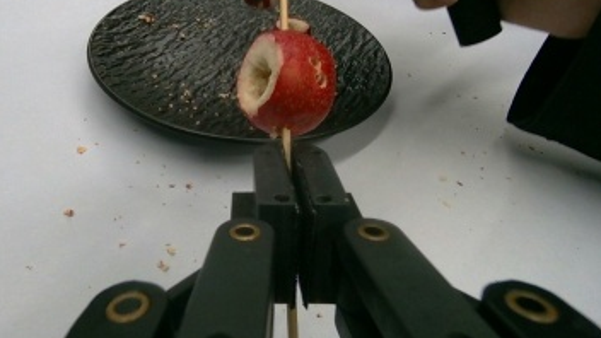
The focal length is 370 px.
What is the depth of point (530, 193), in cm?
21.4
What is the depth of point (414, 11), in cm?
39.0
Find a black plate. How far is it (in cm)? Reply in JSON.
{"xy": [169, 41], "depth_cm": 27.5}
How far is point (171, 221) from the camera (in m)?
0.18
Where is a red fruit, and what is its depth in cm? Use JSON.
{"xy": [287, 79], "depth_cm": 8.7}
